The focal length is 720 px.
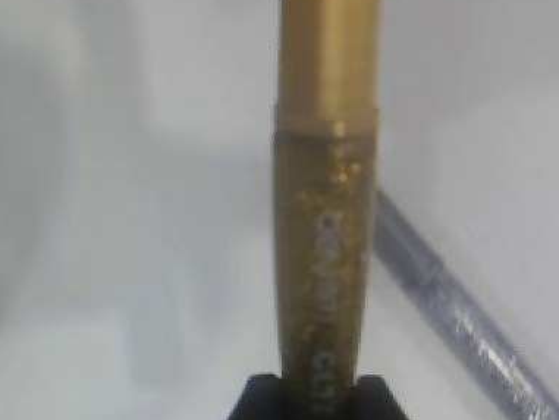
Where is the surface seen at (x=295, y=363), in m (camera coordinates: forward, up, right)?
(0.102, -0.022, 0.002)

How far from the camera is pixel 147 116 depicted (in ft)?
0.72

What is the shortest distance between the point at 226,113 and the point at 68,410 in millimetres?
100

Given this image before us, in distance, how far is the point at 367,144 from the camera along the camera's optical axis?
0.305ft

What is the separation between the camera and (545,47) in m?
0.23

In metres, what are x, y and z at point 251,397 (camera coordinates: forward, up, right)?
(0.107, -0.028, -0.004)

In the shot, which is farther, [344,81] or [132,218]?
[132,218]

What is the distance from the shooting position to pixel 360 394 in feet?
0.35

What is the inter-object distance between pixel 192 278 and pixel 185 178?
0.099 feet

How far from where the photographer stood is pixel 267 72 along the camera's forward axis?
0.725ft

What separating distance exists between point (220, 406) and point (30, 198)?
8.4 cm

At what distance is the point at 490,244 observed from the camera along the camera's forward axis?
8.89 inches

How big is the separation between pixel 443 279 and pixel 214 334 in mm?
73

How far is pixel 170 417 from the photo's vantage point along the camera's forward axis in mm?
215

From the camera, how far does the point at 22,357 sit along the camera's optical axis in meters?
0.21

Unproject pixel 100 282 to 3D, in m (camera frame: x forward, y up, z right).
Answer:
(0.217, -0.022, -0.053)

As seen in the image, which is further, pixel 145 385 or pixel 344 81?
pixel 145 385

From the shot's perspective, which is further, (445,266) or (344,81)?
(445,266)

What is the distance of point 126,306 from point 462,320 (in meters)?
0.10

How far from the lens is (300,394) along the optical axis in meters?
0.10

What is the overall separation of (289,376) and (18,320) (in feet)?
0.45
